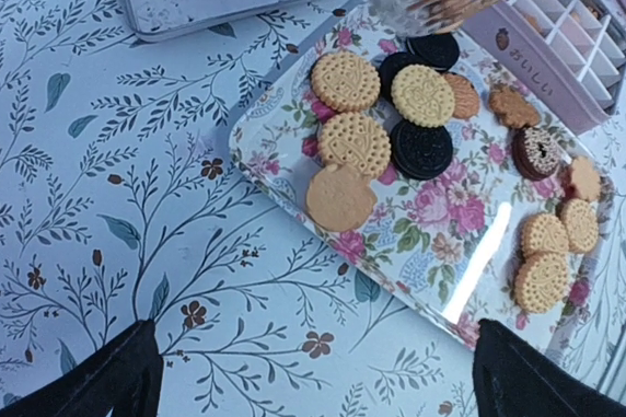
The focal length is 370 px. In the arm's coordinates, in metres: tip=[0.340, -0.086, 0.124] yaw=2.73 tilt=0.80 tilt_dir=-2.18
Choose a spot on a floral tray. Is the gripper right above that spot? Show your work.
Floral tray: pixel (436, 243)
Where the gripper would land: (275, 312)
Gap right in the picture: about 0.106 m
Gap up in the picture: about 0.042 m
Picture right, in the arm's axes = (cos(yaw), sin(yaw)) = (cos(2.73), sin(2.73)) = (-0.916, 0.400)
Picture up, in the arm's axes = (-sin(yaw), cos(yaw)) = (-0.400, -0.916)
Move = gap right * picture right + gap up * picture up = 0.106 * (-0.916, 0.400) + 0.042 * (-0.400, -0.916) = (-0.114, 0.004) m
Goal = tip + move = (0.340, -0.086) + (-0.114, 0.004) = (0.226, -0.082) m
Length of the move = sqrt((-0.114)^2 + 0.004^2) = 0.114 m
Lined up (within 0.02 m)? 0.114 >= 0.02, so no
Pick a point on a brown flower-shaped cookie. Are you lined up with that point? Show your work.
Brown flower-shaped cookie: pixel (513, 112)
Where the gripper would land: (275, 312)
Gap right in the picture: about 0.188 m
Gap up in the picture: about 0.144 m
Picture right, in the arm's axes = (cos(yaw), sin(yaw)) = (cos(2.73), sin(2.73)) = (-0.916, 0.400)
Picture up, in the arm's axes = (-sin(yaw), cos(yaw)) = (-0.400, -0.916)
Move = gap right * picture right + gap up * picture up = 0.188 * (-0.916, 0.400) + 0.144 * (-0.400, -0.916) = (-0.230, -0.057) m
Goal = tip + move = (0.340, -0.086) + (-0.230, -0.057) = (0.110, -0.143) m
Length of the move = sqrt((-0.230)^2 + (-0.057)^2) = 0.237 m
Lined up (within 0.02 m)? 0.237 >= 0.02, so no
